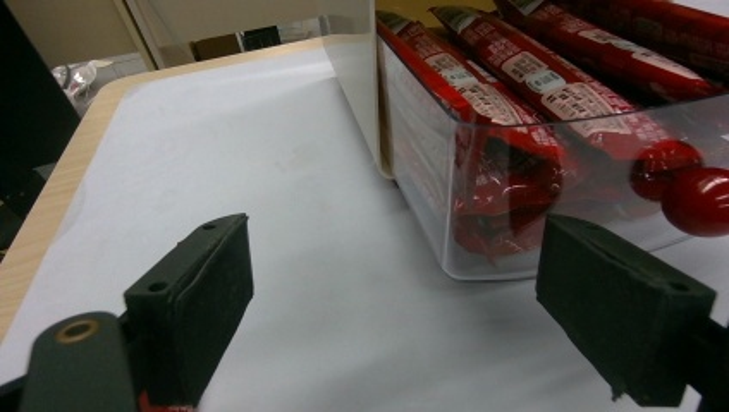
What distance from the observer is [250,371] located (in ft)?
0.429

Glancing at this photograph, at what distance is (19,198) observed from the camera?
3.569 ft

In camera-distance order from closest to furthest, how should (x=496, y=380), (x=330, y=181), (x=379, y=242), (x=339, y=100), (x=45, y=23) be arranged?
(x=496, y=380), (x=379, y=242), (x=330, y=181), (x=339, y=100), (x=45, y=23)

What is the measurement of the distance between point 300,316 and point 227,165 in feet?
0.379

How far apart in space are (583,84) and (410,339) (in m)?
0.105

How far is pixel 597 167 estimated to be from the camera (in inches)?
4.10

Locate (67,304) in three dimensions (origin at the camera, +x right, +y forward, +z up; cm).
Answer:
(-12.8, 15.9, -4.2)

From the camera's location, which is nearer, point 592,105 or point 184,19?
point 592,105

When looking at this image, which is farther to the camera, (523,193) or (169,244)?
(169,244)

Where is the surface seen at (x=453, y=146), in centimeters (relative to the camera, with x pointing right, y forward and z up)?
(2.3, 9.7, 1.6)

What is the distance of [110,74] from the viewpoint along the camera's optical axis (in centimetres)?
180.0

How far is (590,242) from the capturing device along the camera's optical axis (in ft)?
0.264

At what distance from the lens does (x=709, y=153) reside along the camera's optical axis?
0.107 meters

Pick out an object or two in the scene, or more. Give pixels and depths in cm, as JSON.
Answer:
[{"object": "red ball handle", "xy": [686, 184], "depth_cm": 10.2}]

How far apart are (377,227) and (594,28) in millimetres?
120

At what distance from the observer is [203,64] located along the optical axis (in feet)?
1.290

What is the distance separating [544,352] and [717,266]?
0.271 feet

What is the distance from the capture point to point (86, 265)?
0.572 ft
